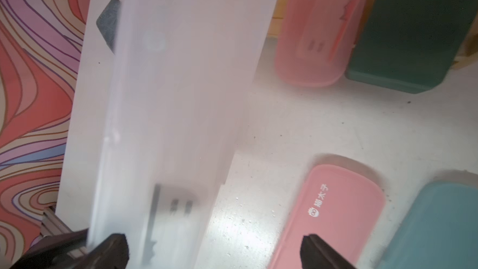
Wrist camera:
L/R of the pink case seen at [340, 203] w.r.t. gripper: Right.
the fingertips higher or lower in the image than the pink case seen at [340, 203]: Lower.
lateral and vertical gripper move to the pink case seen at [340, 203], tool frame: 13.6 centimeters to the right, then 6.0 centimeters down.
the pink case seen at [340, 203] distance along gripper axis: 9.1 centimeters.
